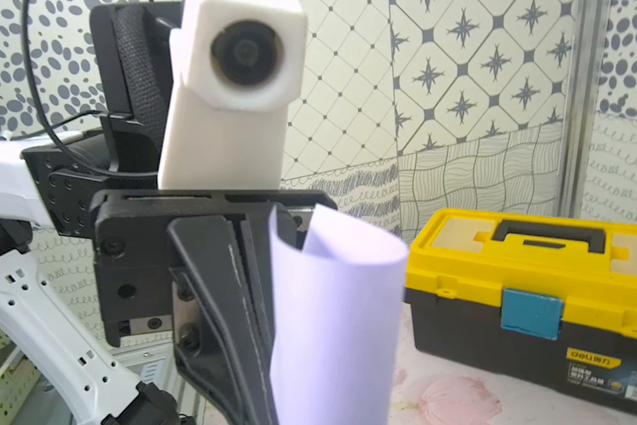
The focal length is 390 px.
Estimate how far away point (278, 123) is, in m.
0.152
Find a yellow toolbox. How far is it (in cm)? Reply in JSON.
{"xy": [586, 307], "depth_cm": 44.6}
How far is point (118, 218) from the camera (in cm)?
13.4
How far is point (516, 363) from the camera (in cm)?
54.8
